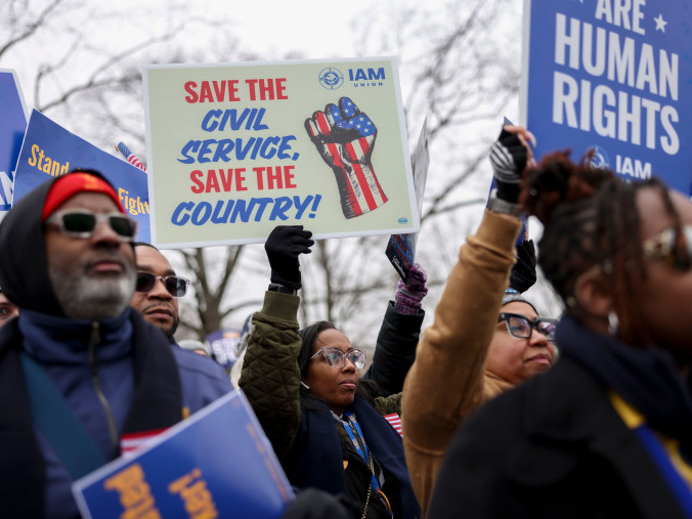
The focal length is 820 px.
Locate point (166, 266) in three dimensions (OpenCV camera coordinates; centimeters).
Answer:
(-85, 3, 389)

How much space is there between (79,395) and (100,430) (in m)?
0.11

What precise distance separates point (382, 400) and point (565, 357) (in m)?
3.05

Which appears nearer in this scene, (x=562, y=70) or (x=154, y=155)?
(x=562, y=70)

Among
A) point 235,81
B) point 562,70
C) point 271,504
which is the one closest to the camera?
point 271,504

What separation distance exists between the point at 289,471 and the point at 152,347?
154cm

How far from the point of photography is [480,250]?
2311 mm

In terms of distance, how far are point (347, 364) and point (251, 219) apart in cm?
98

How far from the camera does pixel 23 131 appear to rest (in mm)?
4458

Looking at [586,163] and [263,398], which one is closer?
[586,163]

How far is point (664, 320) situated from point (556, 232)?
1.07ft

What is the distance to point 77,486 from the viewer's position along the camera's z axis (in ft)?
5.99

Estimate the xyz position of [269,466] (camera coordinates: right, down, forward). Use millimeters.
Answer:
(-195, 530, 2103)

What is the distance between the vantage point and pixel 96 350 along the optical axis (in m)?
2.24

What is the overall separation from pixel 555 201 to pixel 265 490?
102 cm

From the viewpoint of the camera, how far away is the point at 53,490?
1974mm

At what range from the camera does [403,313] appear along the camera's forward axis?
14.9 ft

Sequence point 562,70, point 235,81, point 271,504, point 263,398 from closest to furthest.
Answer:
point 271,504, point 562,70, point 263,398, point 235,81

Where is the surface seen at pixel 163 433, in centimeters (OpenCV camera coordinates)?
(-45, 43, 203)

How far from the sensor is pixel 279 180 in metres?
3.93

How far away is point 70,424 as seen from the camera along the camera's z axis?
6.78 feet

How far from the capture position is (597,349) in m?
1.71

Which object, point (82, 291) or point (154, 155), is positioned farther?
point (154, 155)
